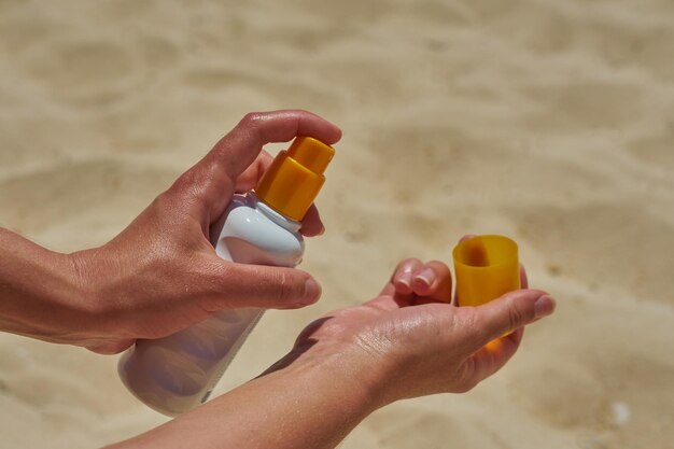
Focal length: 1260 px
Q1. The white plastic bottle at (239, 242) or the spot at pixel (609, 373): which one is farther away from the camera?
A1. the spot at pixel (609, 373)

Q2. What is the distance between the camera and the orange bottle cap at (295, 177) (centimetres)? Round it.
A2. 68 centimetres

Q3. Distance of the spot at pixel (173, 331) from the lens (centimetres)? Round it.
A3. 68 centimetres

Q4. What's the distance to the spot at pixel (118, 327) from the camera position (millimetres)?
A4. 693 millimetres

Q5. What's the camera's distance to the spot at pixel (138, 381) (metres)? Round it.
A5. 0.68 metres

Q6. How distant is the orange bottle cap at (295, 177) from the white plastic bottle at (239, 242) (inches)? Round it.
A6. 2 inches

